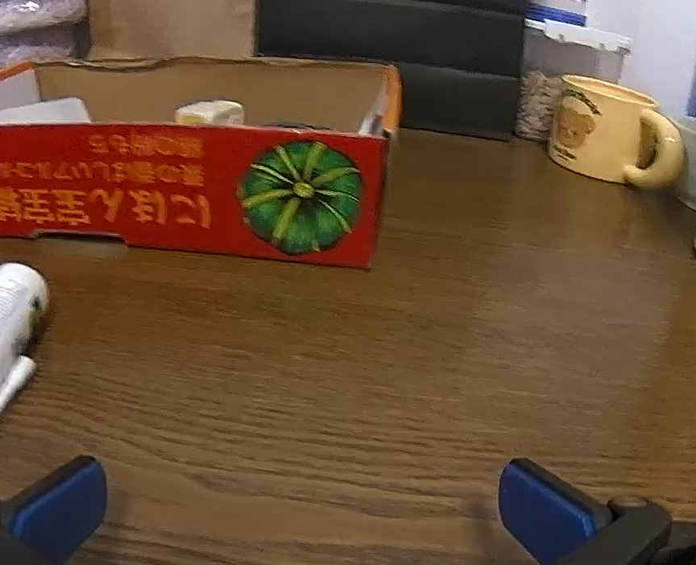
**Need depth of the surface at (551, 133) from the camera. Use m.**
It's roughly 0.528 metres from the lens.

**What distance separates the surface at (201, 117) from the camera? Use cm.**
40.8 centimetres.

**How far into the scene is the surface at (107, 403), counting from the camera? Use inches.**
Estimated at 8.1 inches.

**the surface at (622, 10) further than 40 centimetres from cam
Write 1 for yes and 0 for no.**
1

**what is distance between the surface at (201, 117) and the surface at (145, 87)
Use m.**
My estimate is 0.118 metres.

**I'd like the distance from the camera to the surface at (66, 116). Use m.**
I'd say 0.353 metres.

